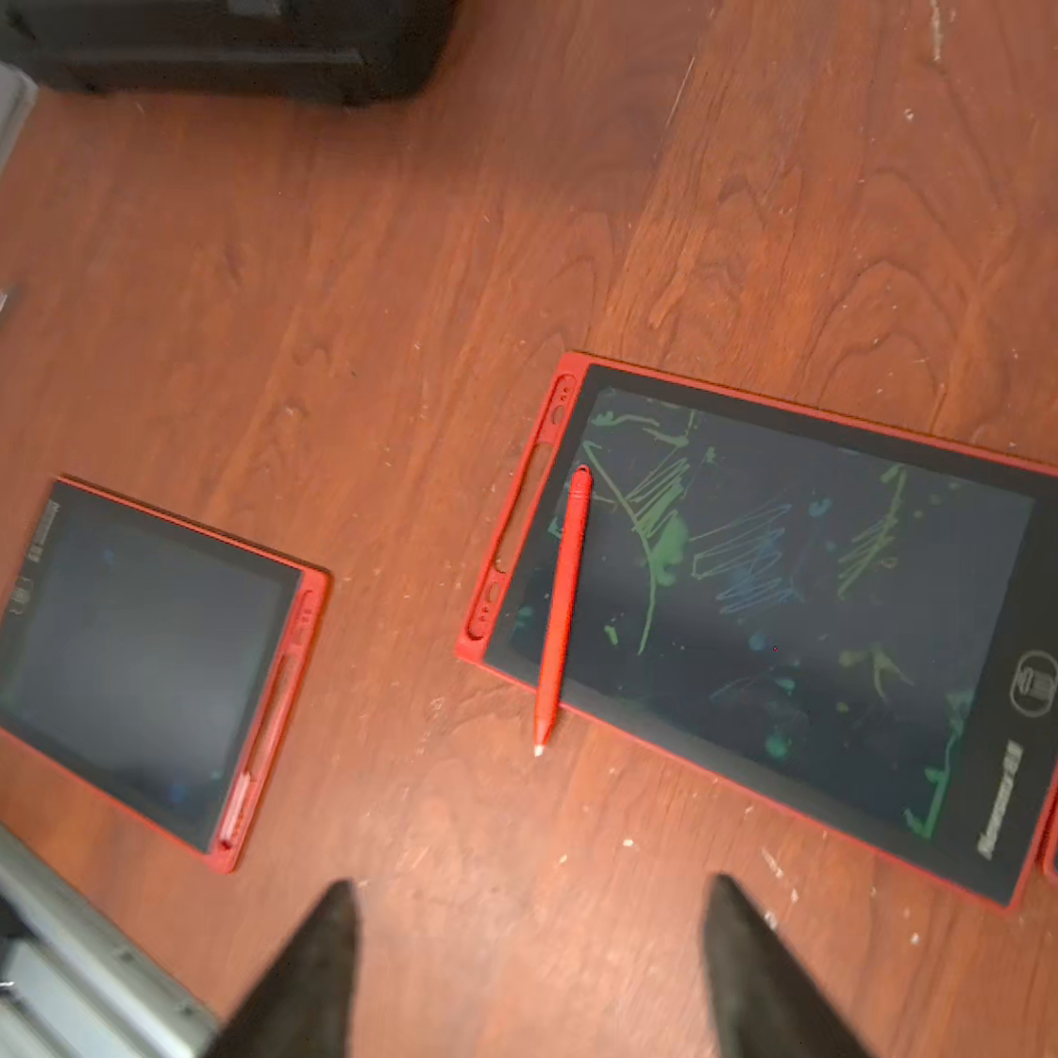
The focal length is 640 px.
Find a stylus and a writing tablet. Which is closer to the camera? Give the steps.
Stylus: at (560, 608), depth ≈ 27.6 cm
Writing tablet: at (789, 608), depth ≈ 25.0 cm
Depths: 25.0 < 27.6
Closer: writing tablet
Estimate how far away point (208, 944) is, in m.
0.304
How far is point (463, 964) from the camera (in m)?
0.265
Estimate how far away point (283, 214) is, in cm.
37.4
